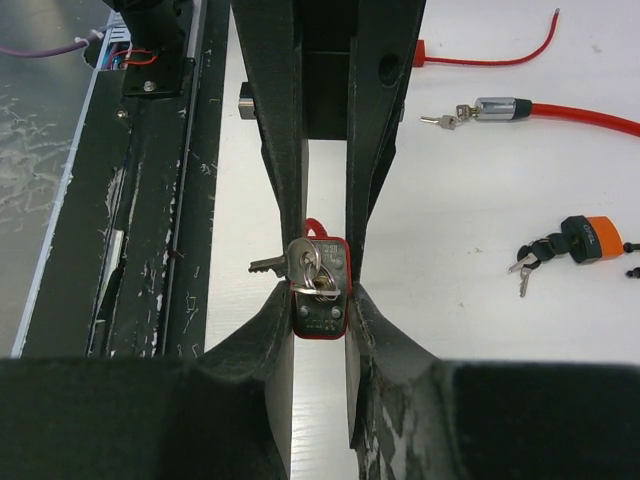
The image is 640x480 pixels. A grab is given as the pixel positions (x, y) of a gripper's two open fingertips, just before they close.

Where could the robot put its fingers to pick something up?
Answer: [[545, 215], [565, 268]]

